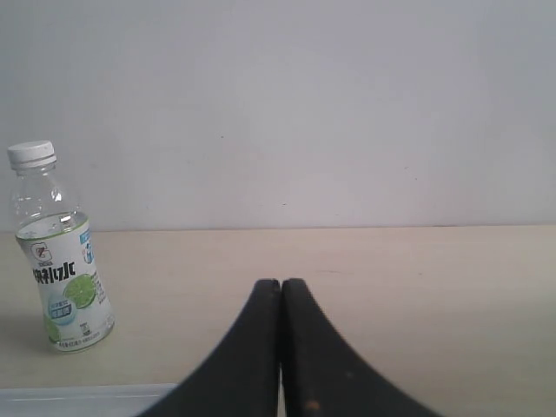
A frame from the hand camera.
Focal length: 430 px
does the bottle at [65, 269] sit further than 19 centimetres away from the lens
yes
From the camera, how far is point [68, 238], in cm? Round it.
~41 centimetres
i need the depth for point [525, 298]
(in cm) Round it.
~51 centimetres
Along the viewing direction, how far away is point [196, 28], in cm? Round it.
~64 centimetres
